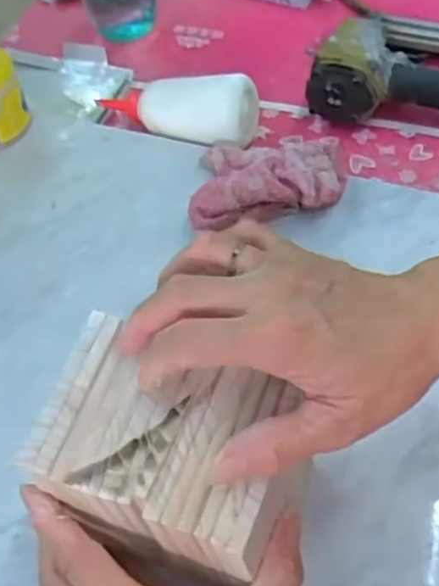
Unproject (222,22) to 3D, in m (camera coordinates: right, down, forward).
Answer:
(0.004, -0.302, 0.732)

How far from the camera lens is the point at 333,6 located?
71.1 centimetres

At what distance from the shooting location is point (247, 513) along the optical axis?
29.8 centimetres

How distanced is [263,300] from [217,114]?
310 millimetres

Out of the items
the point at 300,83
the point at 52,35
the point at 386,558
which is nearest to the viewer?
the point at 386,558

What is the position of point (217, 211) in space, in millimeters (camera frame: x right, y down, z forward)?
(-1, -63, 509)

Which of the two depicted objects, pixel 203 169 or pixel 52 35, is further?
pixel 52 35

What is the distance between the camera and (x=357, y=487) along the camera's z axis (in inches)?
16.10

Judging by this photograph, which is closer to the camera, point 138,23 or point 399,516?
point 399,516

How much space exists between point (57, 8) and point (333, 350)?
0.63 m

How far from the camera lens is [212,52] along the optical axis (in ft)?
2.34

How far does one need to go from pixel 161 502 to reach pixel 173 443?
0.03 metres

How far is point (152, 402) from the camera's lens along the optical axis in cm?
33.2

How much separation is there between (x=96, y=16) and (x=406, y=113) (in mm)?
371

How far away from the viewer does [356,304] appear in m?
0.31

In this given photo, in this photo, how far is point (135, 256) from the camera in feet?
1.72

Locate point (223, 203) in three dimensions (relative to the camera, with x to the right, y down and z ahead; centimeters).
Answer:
(0.3, -6.9, 50.6)

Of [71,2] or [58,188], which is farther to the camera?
[71,2]

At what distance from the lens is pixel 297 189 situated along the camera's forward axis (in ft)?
1.66

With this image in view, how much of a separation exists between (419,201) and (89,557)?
36.1 centimetres

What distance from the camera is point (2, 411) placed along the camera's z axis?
46.2cm

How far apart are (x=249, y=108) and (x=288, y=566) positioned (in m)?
0.38

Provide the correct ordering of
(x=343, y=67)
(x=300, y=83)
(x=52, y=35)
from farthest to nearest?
(x=52, y=35), (x=300, y=83), (x=343, y=67)
